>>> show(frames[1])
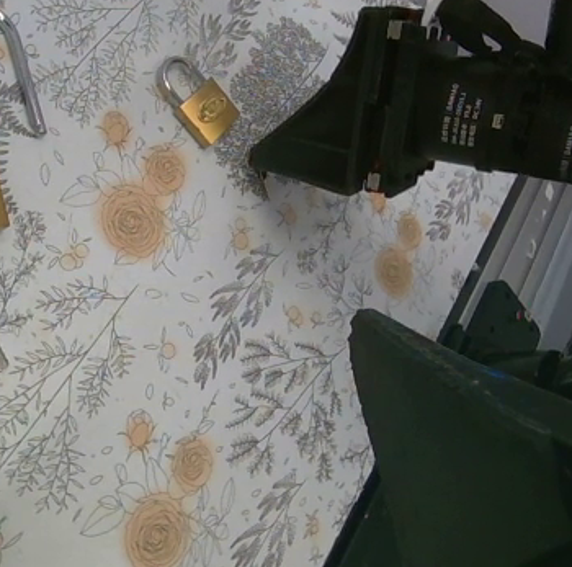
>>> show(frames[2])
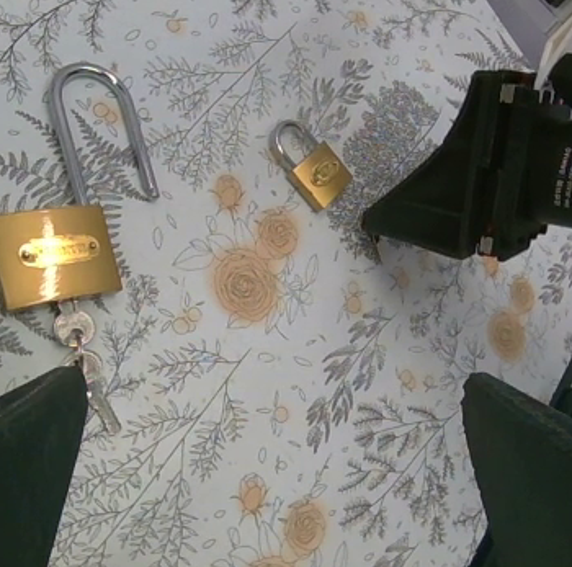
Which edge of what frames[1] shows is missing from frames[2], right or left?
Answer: Right.
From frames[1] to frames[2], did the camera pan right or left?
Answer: Left.
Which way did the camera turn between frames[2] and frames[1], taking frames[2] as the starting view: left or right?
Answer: Right.
